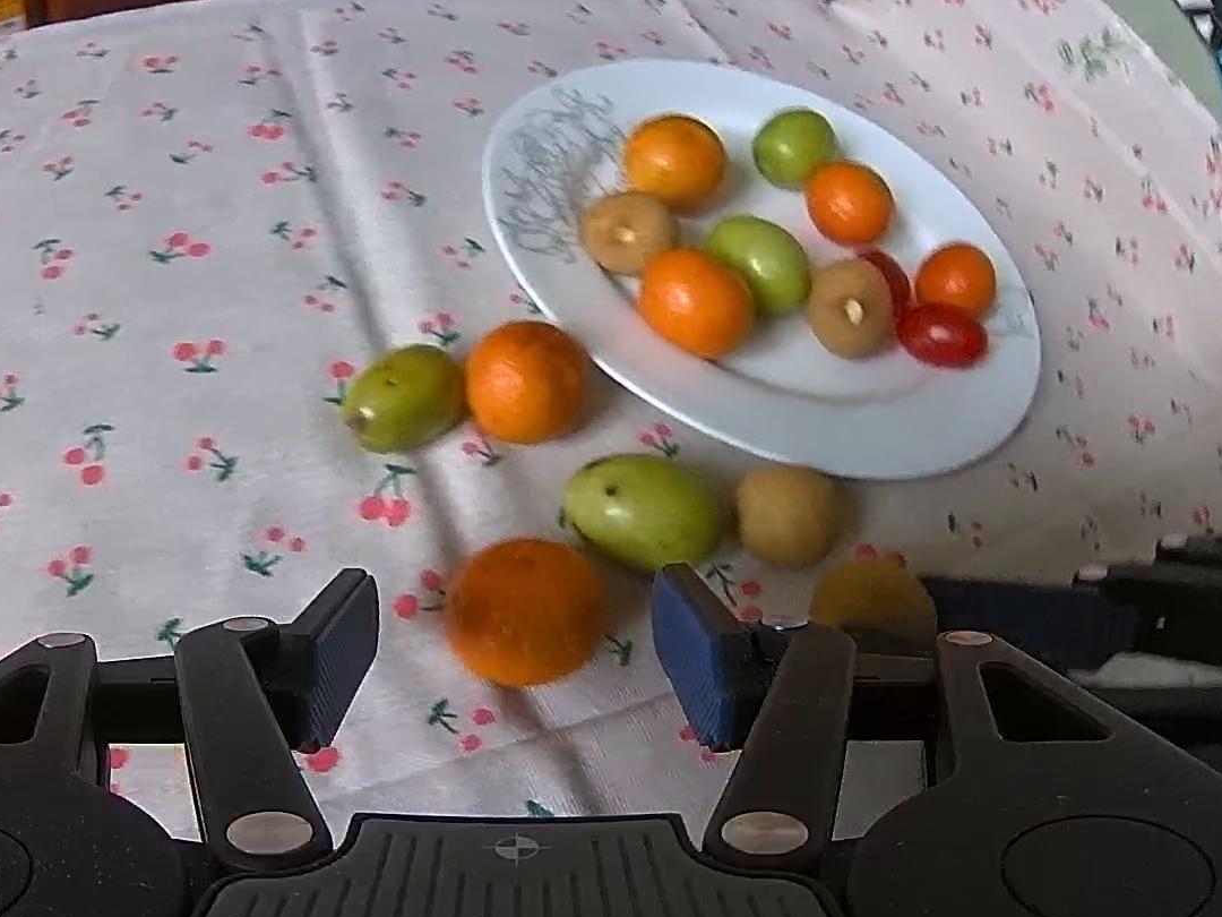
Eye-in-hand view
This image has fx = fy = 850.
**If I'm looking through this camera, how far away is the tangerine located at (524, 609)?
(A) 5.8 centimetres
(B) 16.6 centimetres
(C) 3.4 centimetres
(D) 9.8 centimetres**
B

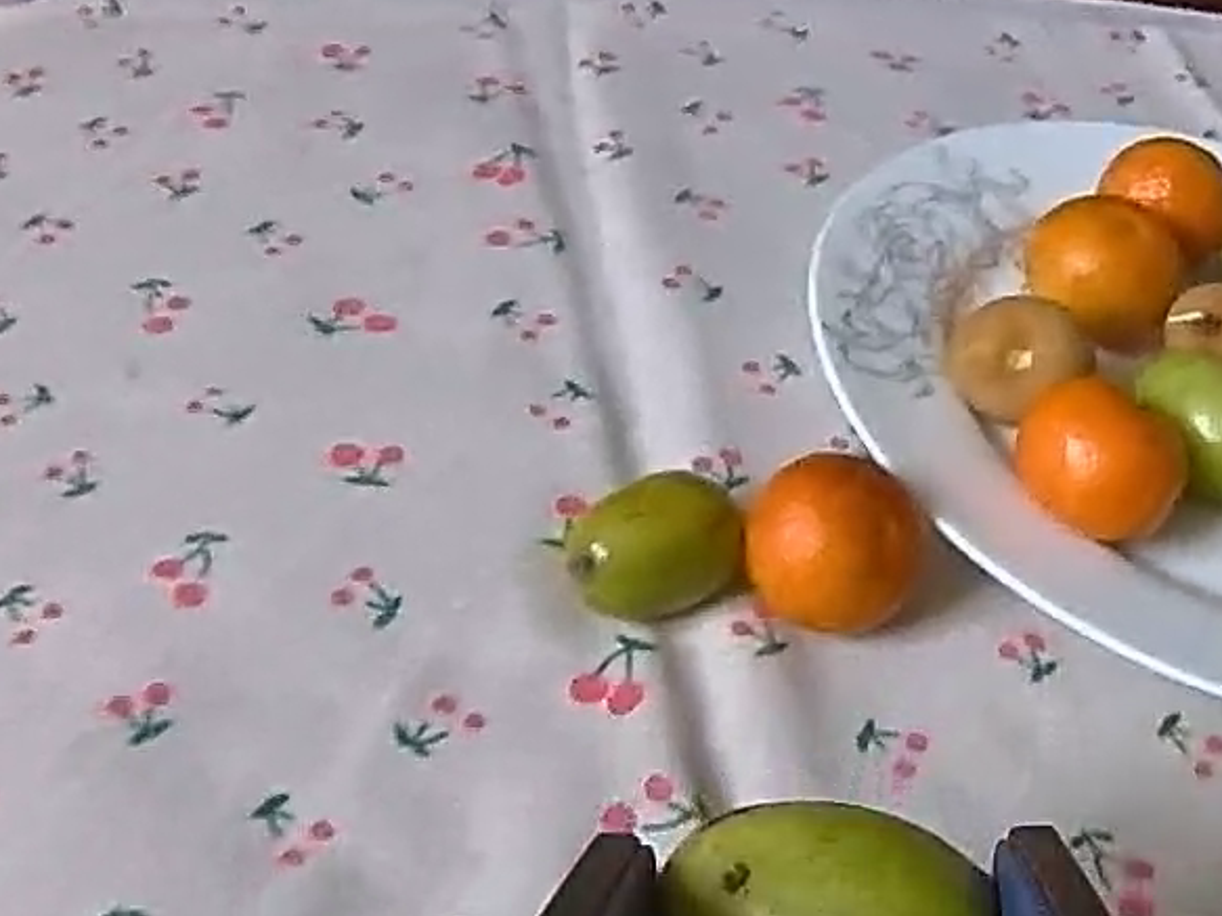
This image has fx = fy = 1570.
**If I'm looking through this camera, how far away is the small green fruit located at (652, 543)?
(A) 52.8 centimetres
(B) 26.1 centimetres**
B

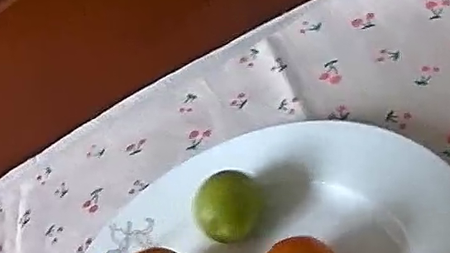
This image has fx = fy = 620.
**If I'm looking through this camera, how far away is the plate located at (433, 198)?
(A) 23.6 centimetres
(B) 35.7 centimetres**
A

